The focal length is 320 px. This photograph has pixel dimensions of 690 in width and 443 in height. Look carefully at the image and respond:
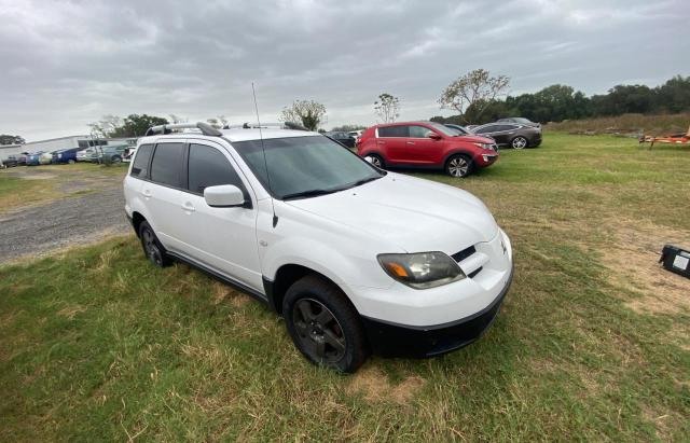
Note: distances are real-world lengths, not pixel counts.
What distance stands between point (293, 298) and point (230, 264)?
0.81 meters

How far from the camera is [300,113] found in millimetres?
36312

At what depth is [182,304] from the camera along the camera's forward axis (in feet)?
10.6

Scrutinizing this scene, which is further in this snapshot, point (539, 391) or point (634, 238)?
point (634, 238)

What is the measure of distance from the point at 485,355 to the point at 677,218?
4.79 m

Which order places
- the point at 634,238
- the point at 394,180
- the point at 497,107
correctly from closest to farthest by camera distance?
the point at 394,180 < the point at 634,238 < the point at 497,107

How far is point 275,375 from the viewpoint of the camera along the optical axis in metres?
2.28

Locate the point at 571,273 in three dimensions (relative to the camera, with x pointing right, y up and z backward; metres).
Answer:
(2.36, -0.54, -3.37)

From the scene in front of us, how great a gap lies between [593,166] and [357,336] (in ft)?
35.3

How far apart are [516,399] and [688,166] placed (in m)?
11.0

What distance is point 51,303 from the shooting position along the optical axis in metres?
3.49

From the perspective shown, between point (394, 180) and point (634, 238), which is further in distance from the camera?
point (634, 238)

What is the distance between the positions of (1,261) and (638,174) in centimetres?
1305

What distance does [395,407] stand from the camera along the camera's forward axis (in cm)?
200

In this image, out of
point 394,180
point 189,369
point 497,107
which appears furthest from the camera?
point 497,107

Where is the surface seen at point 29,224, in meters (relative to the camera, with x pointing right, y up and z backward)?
(-7.10, -0.07, -7.30)

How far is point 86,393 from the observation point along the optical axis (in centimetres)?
227

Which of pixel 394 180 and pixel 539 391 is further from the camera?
pixel 394 180

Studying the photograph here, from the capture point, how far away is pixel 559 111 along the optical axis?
2330 inches

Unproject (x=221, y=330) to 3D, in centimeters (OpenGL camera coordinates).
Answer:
(-108, -95, -284)

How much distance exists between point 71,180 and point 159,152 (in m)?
16.4

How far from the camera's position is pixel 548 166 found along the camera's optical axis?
10.0m

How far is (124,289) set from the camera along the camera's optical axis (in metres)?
3.61
